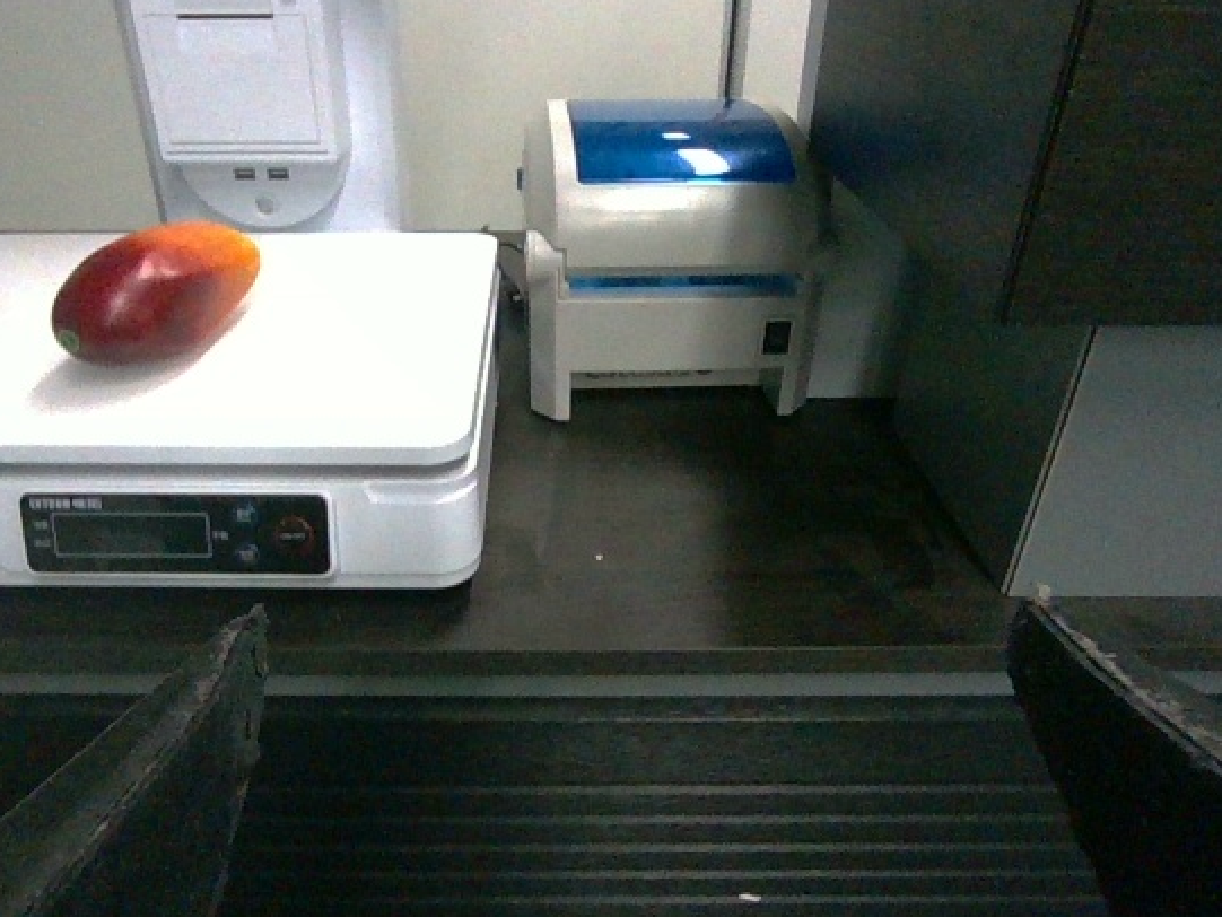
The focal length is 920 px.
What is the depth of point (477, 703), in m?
0.408
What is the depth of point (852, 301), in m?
0.544
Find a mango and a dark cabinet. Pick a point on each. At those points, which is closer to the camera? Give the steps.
Mango: at (154, 290), depth ≈ 40.3 cm
Dark cabinet: at (1001, 170), depth ≈ 29.0 cm
Compare the depths: 29.0 < 40.3
Answer: dark cabinet
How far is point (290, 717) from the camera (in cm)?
40.6
